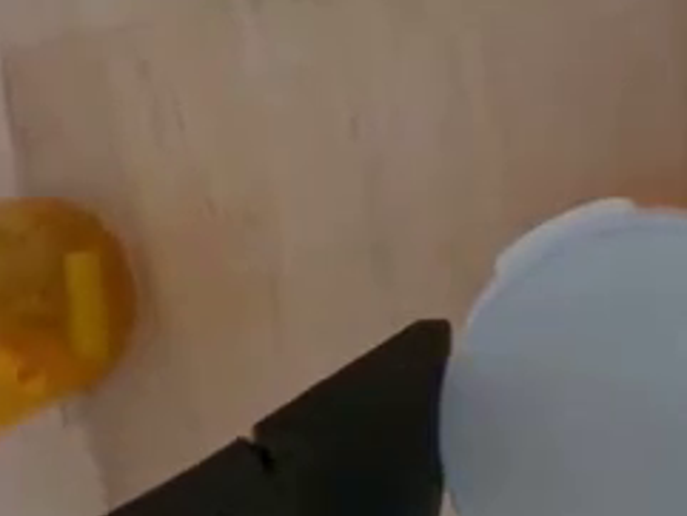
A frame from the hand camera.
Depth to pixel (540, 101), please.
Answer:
0.166 m
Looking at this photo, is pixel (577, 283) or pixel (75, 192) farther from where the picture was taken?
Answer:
Pixel (75, 192)
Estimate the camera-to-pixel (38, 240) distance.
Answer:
0.176 m
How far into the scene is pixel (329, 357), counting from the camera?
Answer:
0.185 m
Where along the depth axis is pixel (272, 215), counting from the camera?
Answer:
0.183 m
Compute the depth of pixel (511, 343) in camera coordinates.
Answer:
0.096 m
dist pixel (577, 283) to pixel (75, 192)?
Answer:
0.125 m
